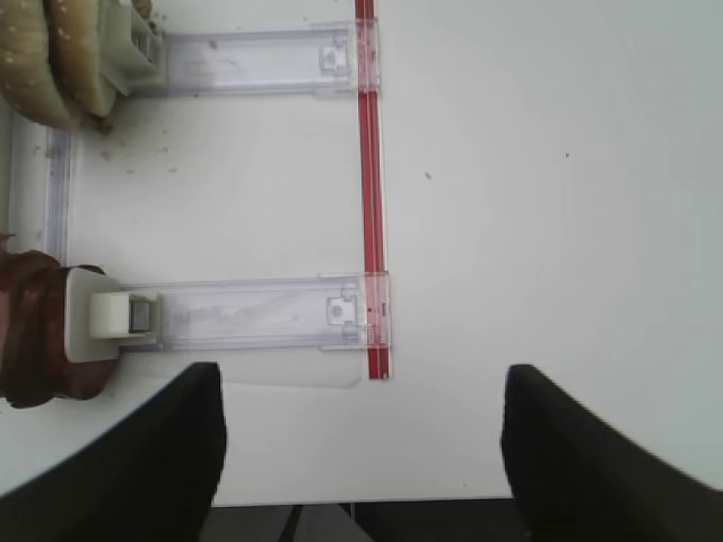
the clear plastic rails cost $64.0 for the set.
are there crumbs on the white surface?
yes, a few

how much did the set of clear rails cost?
$64.0

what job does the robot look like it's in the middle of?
handling burger ingredients

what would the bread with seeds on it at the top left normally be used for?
it's normally used to hold a burger or sandwich filling.

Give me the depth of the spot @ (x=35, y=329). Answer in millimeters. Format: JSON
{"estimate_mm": 226}

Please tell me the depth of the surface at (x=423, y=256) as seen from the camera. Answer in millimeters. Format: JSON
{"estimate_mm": 287}

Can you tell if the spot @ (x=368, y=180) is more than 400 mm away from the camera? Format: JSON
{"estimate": false}

